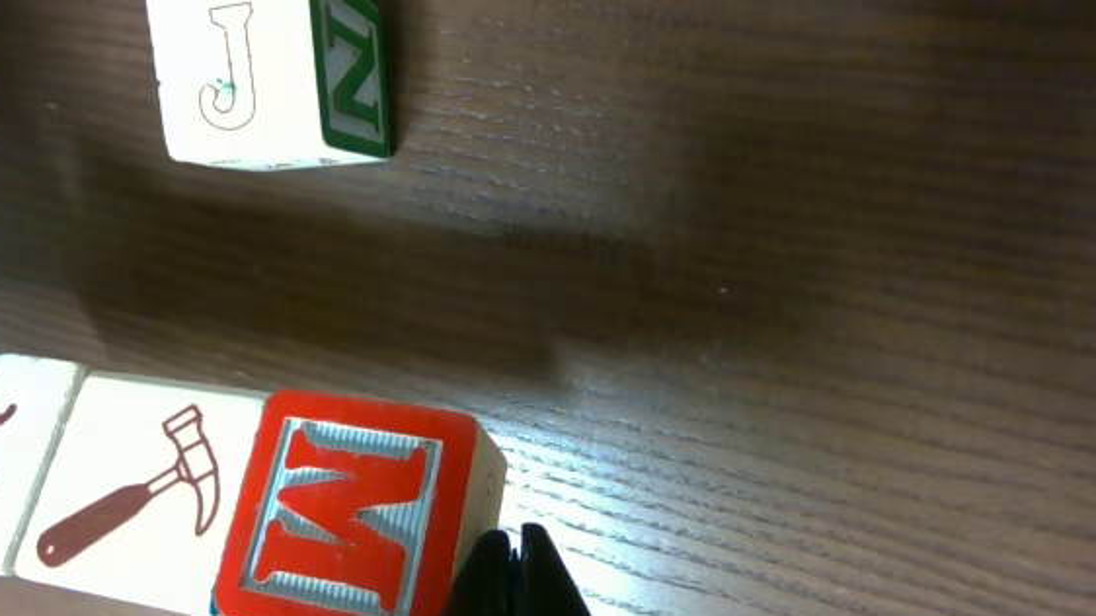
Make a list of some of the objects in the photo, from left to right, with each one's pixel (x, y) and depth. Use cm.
- white hammer picture block: [137, 501], 8.5 cm
- green and white block: [250, 84], 10.1 cm

